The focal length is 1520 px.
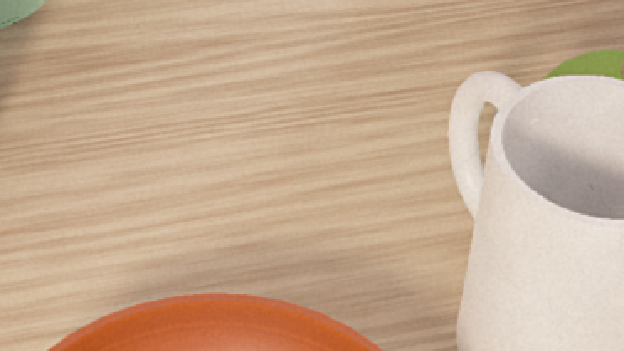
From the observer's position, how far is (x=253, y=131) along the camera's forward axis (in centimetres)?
56.7

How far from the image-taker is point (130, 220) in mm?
530

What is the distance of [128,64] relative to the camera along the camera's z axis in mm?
591

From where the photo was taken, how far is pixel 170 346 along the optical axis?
458 millimetres
